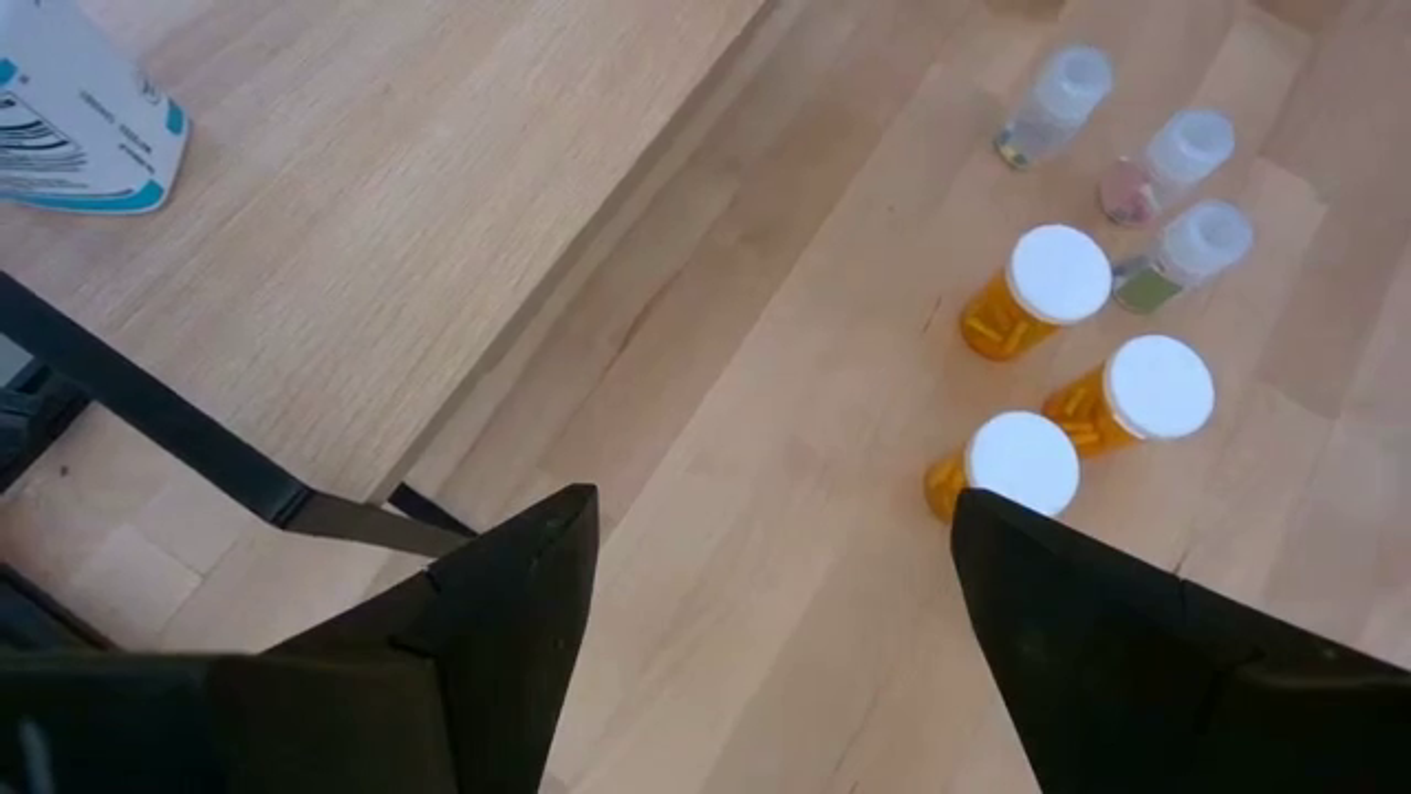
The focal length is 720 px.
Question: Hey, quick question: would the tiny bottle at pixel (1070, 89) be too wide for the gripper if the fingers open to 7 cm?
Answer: nope

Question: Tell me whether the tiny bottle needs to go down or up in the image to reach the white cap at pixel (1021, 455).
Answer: down

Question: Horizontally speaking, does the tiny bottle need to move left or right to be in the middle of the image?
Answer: left

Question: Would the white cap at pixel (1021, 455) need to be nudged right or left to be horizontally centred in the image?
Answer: left

